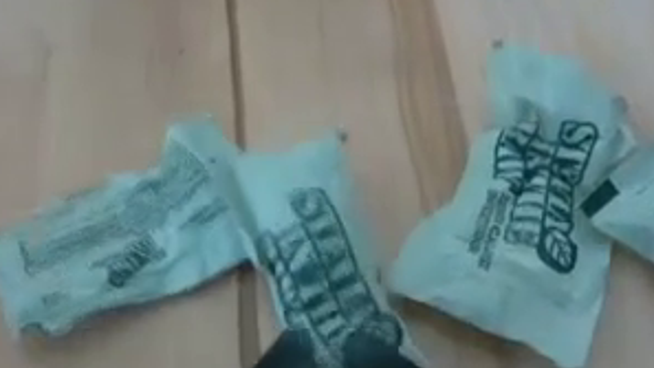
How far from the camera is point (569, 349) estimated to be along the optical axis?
121mm

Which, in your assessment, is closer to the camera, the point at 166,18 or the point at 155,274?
the point at 155,274

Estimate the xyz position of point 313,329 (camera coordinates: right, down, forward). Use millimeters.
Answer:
(-2, 23, 114)

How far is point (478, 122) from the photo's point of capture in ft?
0.477

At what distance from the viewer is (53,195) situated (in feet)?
0.467

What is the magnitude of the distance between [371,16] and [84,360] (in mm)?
94

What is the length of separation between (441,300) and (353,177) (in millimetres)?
32

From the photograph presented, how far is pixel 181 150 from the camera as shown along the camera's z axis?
0.137 m

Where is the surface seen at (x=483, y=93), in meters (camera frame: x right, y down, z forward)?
(0.031, -0.018, 0.149)

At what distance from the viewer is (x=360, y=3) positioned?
163 millimetres

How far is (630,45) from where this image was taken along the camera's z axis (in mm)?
153

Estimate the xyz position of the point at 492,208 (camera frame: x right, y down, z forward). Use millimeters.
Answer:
(29, 4, 129)

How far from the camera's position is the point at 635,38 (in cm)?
15.4

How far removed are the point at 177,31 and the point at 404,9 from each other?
0.051 meters

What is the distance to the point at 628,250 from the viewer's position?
0.129 m

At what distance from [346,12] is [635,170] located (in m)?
0.069

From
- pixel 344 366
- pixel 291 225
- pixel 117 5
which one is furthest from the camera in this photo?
pixel 117 5

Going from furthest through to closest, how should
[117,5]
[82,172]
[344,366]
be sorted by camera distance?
[117,5] → [82,172] → [344,366]

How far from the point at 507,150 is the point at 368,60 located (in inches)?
1.47

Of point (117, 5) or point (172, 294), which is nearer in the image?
point (172, 294)

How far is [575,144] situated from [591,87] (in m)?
0.012

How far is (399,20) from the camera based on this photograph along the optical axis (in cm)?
16.0

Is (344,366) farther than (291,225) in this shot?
No
